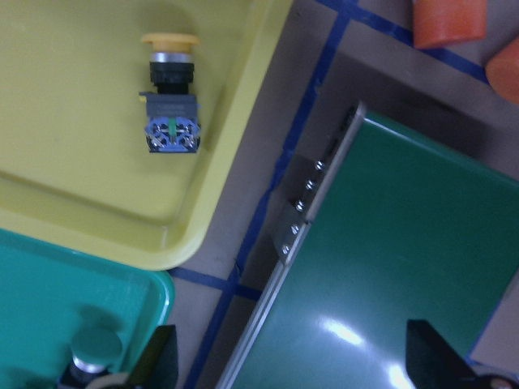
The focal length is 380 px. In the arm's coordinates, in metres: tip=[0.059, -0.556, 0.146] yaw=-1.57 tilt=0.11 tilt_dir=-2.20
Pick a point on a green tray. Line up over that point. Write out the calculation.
Green tray: at (58, 291)
Spot straight below the gripper: (260, 234)
Error right in the image ≈ -0.161 m
Error up in the image ≈ -0.039 m
Image right, in the arm's axes = (cos(yaw), sin(yaw)) = (cos(-1.57), sin(-1.57)) = (0.001, -1.000)
Image up, in the arm's axes = (-sin(yaw), cos(yaw)) = (1.000, 0.001)
Move = error right × image right + error up × image up = -0.161 × (0.001, -1.000) + (-0.039) × (1.000, 0.001) = (-0.039, 0.161) m
New position = tip + move = (0.059, -0.556) + (-0.039, 0.161) = (0.020, -0.395) m
Length of the move = √((-0.039)² + 0.161²) = 0.166 m
Lined up already (within 0.02 m)? 0.166 ≥ 0.02, so no
